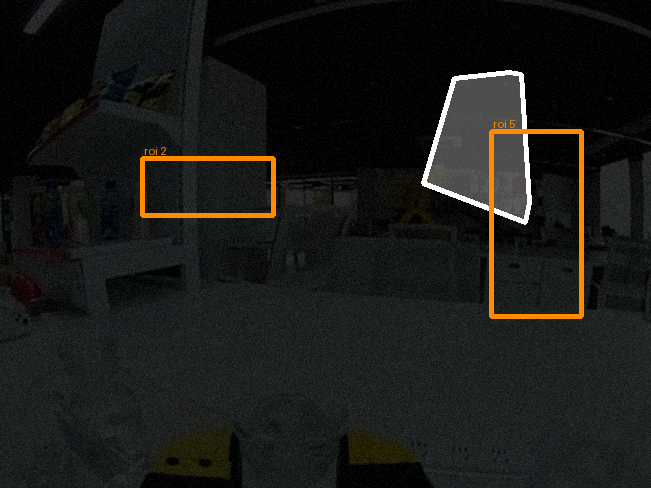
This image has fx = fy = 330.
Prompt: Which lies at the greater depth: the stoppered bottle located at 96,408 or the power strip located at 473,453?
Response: The power strip.

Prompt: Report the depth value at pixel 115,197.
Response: 969 mm.

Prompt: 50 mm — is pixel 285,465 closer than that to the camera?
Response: No.

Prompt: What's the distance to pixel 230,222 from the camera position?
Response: 2962 mm.

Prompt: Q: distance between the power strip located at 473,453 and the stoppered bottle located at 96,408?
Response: 322 mm.

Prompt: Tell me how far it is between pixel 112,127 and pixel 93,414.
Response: 893 mm.

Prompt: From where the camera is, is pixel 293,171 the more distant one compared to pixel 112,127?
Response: Yes.

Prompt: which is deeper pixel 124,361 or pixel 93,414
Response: Pixel 124,361.

